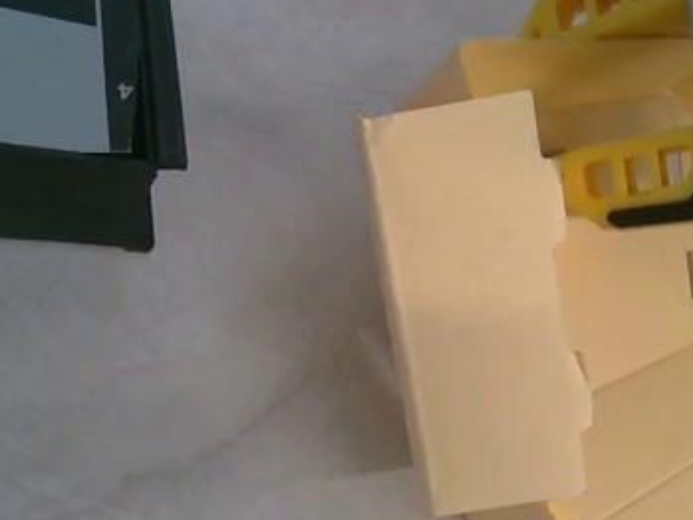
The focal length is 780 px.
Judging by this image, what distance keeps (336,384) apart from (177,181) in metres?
0.078

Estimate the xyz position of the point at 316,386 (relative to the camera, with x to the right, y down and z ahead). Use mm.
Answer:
(-9, 37, 227)

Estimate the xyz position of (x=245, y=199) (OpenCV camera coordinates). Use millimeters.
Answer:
(-31, -18, 250)

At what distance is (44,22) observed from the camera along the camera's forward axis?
199 mm

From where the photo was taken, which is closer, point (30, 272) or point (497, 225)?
point (497, 225)

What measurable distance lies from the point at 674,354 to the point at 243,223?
174 millimetres

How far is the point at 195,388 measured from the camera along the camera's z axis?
211 mm

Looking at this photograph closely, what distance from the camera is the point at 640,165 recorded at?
22.4cm

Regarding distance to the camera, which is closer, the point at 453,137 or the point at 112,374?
the point at 453,137

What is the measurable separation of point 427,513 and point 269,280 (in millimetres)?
84

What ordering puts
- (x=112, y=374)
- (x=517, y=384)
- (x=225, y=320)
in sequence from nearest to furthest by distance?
(x=517, y=384) → (x=112, y=374) → (x=225, y=320)

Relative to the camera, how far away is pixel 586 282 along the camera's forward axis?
0.274m

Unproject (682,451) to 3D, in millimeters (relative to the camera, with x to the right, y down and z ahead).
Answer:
(124, 71, 277)

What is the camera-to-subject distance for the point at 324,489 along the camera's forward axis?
8.31 inches

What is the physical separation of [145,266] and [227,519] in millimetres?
74

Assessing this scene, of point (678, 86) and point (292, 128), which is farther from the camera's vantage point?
point (292, 128)

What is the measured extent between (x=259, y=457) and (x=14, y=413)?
0.062 metres

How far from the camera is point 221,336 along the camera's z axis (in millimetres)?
222

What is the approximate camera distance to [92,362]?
203mm

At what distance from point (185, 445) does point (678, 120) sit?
7.37 inches

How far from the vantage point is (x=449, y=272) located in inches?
7.13

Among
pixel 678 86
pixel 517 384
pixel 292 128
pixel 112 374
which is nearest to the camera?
pixel 517 384

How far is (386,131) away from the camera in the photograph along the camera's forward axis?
182 mm
